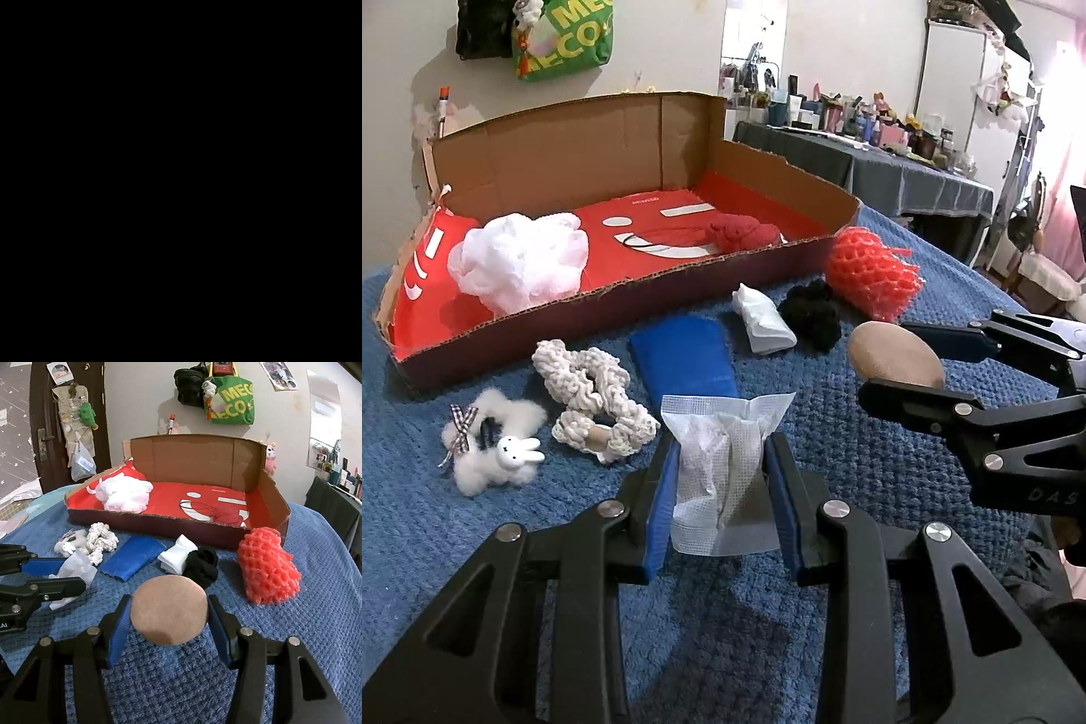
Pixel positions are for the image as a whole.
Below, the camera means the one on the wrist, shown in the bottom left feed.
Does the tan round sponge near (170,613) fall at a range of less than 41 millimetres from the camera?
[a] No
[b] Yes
[a] No
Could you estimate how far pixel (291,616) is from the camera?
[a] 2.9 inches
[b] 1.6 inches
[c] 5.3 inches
[c] 5.3 inches
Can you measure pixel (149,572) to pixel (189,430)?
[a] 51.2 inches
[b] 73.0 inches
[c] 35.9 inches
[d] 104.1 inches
[a] 51.2 inches
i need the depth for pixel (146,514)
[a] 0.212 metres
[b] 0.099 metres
[a] 0.212 metres
